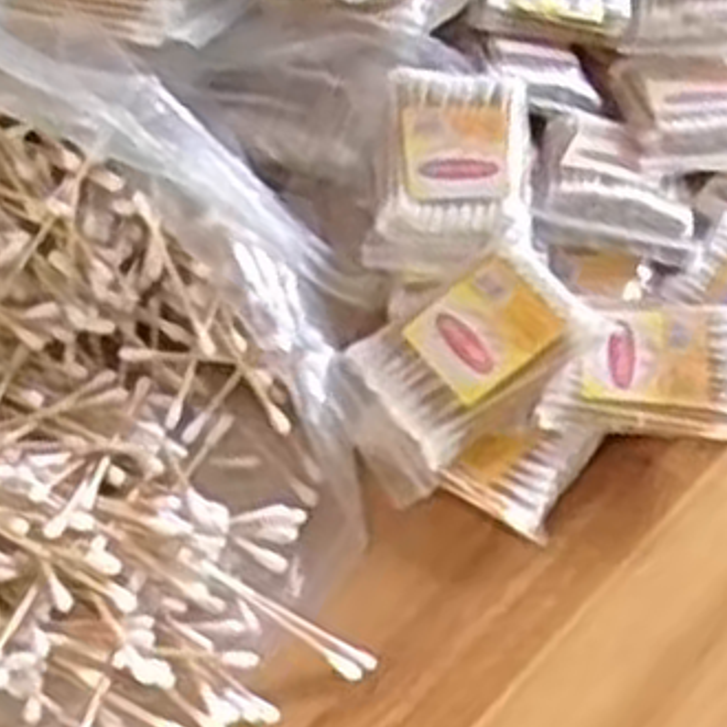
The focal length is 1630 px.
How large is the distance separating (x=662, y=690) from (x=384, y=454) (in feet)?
0.403

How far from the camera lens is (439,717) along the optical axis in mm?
520

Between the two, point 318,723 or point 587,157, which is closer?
point 318,723

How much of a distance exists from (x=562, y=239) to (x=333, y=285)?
0.296 feet

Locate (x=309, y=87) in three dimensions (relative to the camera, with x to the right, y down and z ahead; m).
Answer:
(-0.021, -0.106, 0.623)

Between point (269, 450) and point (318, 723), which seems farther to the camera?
point (269, 450)

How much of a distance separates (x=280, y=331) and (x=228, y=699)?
0.432ft

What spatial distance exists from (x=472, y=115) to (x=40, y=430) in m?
0.201

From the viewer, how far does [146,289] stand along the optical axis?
596 mm

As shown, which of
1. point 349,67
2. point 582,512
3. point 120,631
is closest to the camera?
point 120,631

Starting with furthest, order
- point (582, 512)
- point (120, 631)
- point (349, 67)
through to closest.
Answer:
point (349, 67) > point (582, 512) > point (120, 631)

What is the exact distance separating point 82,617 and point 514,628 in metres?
0.142

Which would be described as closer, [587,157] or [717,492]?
[717,492]

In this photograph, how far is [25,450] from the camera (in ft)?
1.834

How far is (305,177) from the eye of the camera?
64.9 centimetres

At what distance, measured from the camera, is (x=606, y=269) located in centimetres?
61.9

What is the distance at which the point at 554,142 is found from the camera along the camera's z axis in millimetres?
676

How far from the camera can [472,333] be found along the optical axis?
56.3 cm

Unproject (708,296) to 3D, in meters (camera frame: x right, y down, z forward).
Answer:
(0.127, -0.025, 0.604)

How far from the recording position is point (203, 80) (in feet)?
2.041

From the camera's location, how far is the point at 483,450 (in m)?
0.565

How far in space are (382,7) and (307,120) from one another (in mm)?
52

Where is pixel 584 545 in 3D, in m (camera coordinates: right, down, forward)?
(0.076, 0.063, 0.566)
